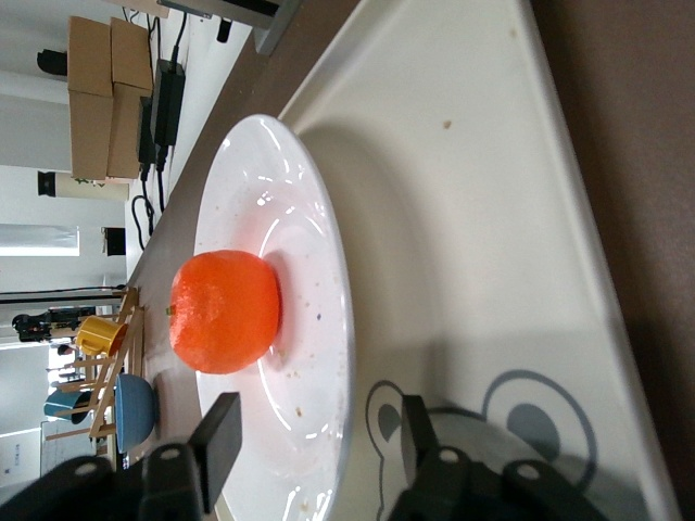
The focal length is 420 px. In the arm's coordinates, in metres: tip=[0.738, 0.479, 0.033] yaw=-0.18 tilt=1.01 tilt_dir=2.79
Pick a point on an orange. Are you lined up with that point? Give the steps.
Orange: at (225, 292)
Spot straight below the gripper: (383, 401)
Gap right in the picture ≈ -0.086 m
Gap up in the picture ≈ 0.045 m
Picture right, in the arm's axes = (cos(yaw), sin(yaw)) = (cos(-0.18), sin(-0.18)) = (0.984, -0.179)
Picture up, in the arm's axes = (-sin(yaw), cos(yaw)) = (0.179, 0.984)
Move = gap right × picture right + gap up × picture up = -0.086 × (0.984, -0.179) + 0.045 × (0.179, 0.984) = (-0.077, 0.060) m
Target = tip + move = (0.738, 0.479) + (-0.077, 0.060) = (0.661, 0.539) m
Length of the move = √((-0.077)² + 0.060²) = 0.098 m
Lined up (within 0.02 m)? 0.098 ≥ 0.02, so no
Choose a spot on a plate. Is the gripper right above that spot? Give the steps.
Plate: at (266, 206)
Spot straight below the gripper: (383, 401)
Gap right in the picture ≈ -0.101 m
Gap up in the picture ≈ 0.097 m
Picture right, in the arm's axes = (cos(yaw), sin(yaw)) = (cos(-0.18), sin(-0.18)) = (0.984, -0.179)
Picture up, in the arm's axes = (-sin(yaw), cos(yaw)) = (0.179, 0.984)
Move = gap right × picture right + gap up × picture up = -0.101 × (0.984, -0.179) + 0.097 × (0.179, 0.984) = (-0.082, 0.114) m
Target = tip + move = (0.738, 0.479) + (-0.082, 0.114) = (0.656, 0.593) m
Length of the move = √((-0.082)² + 0.114²) = 0.140 m
Lined up (within 0.02 m)? 0.140 ≥ 0.02, so no
